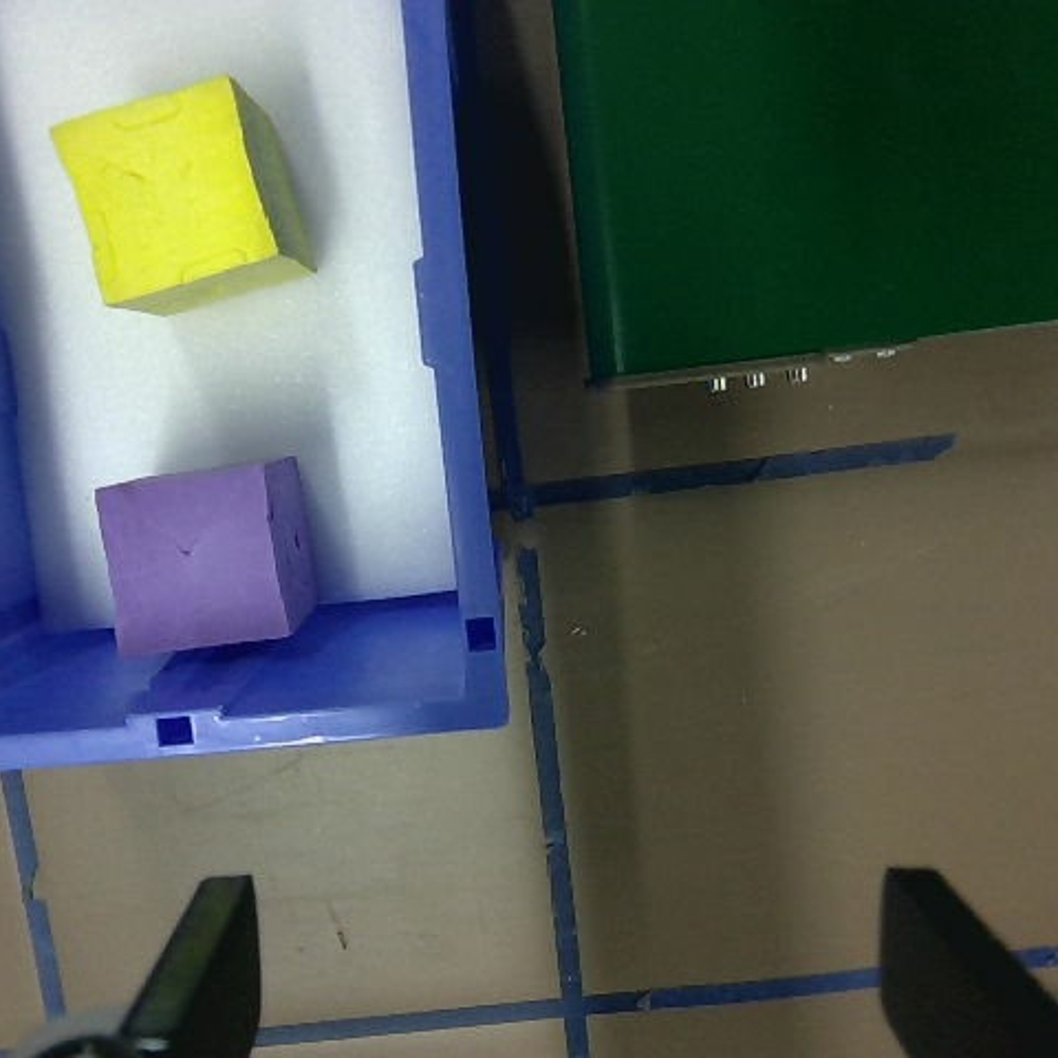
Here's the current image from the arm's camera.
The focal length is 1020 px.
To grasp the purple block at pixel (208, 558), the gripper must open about 3 inches.
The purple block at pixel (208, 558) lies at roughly 14 inches from the camera.
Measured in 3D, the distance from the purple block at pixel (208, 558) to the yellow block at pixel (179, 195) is 5 inches.
